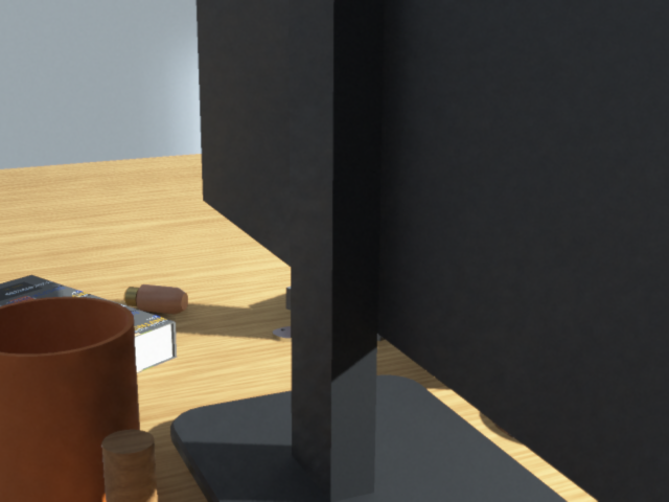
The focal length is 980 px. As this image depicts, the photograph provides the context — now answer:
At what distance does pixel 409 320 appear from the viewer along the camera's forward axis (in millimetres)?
461

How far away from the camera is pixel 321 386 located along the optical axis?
0.501m

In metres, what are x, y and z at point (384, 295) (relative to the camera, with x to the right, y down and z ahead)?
(0.024, 0.022, 0.483)

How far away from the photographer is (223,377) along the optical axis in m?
0.682

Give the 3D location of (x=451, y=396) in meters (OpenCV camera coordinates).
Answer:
(0.078, 0.097, 0.654)

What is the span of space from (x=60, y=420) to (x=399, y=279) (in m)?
0.180

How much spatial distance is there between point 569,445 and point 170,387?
1.203 feet

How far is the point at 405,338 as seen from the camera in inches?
18.38

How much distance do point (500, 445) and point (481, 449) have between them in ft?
0.099

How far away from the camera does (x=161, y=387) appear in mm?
664

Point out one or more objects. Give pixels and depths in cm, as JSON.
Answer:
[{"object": "mug", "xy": [43, 395], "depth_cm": 47.4}, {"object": "plug", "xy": [157, 298], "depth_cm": 79.1}]

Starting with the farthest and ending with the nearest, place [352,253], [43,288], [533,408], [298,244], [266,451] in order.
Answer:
[43,288] → [266,451] → [298,244] → [352,253] → [533,408]

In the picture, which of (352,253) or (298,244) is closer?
(352,253)

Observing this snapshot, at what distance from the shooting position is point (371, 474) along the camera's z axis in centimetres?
51.3

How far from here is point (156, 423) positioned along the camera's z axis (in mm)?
614

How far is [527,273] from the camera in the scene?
14.46 inches

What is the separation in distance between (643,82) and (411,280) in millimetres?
178

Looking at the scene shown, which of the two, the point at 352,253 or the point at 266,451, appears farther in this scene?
the point at 266,451
